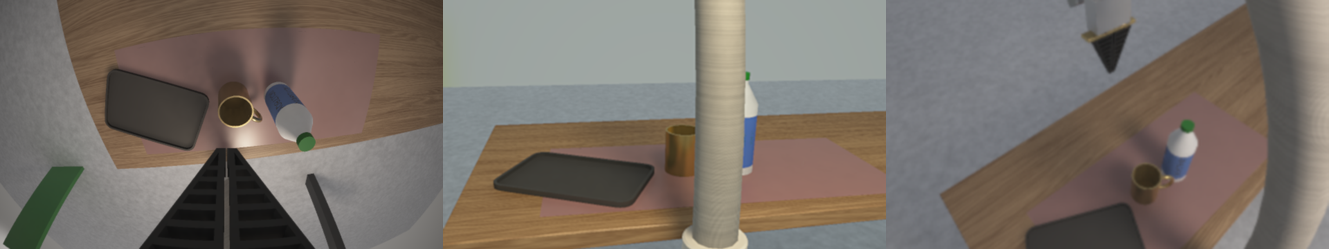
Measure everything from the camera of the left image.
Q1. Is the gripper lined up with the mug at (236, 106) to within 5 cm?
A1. no

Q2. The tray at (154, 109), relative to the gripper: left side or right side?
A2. Left.

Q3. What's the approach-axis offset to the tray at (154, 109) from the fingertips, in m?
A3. It's 0.336 m.

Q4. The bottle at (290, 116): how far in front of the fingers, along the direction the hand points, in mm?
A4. About 199 mm.

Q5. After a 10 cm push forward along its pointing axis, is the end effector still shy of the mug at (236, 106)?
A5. yes

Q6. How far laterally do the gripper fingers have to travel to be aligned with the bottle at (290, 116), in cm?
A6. Around 11.2 cm right.

